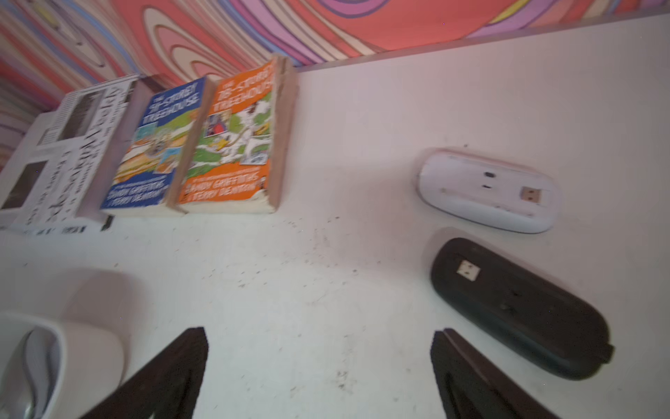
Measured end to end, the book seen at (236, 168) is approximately 7.8 inches.
